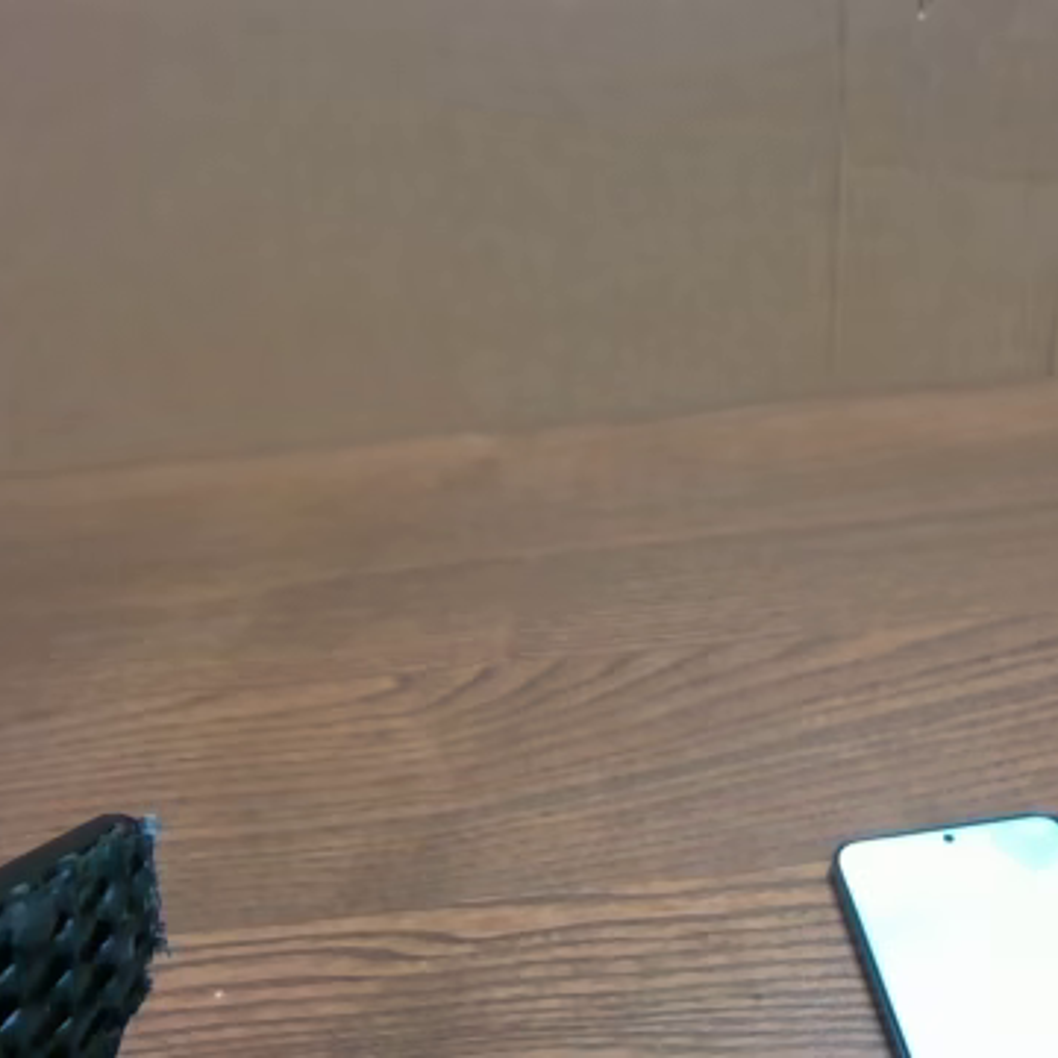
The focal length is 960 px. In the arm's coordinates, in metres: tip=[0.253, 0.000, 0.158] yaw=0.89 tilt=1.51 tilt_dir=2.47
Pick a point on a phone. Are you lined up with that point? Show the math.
Phone: at (988, 930)
Going straight down, the gripper lands: below the picture
Error right in the picture ≈ 0.096 m
Error up in the picture ≈ 0.114 m
Picture right, in the arm's axes = (cos(yaw), sin(yaw)) = (cos(0.89), sin(0.89)) = (0.629, 0.777)
Picture up, in the arm's axes = (-sin(yaw), cos(yaw)) = (-0.777, 0.629)
Move = error right · picture right + error up · picture up = 0.096 · (0.629, 0.777) + 0.114 · (-0.777, 0.629) = (-0.028, 0.146) m
New position = tip + move = (0.253, 0.000) + (-0.028, 0.146) = (0.225, 0.146) m
Length of the move = √((-0.028)² + 0.146²) = 0.149 m
Lined up (within 0.02 m)? 0.149 ≥ 0.02, so no
